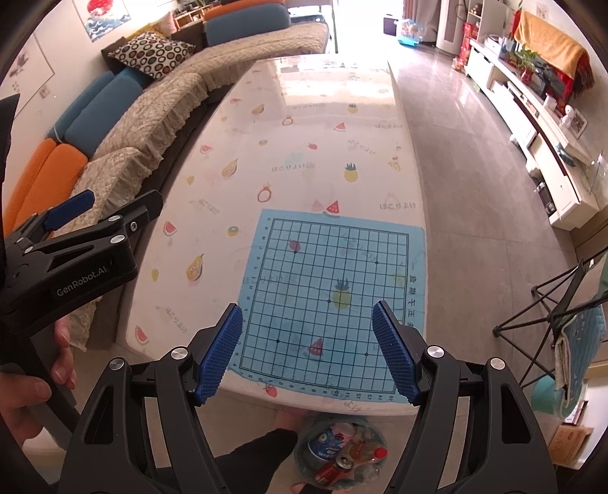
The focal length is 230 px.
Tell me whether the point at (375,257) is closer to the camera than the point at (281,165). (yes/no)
Yes.
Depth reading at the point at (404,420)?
642 millimetres.
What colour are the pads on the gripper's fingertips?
The pads on the gripper's fingertips are blue.
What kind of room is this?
It looks like a living room in a home.
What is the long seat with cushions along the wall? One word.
Sofa
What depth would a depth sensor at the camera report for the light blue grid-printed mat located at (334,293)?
427 millimetres.
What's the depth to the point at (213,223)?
525 millimetres.
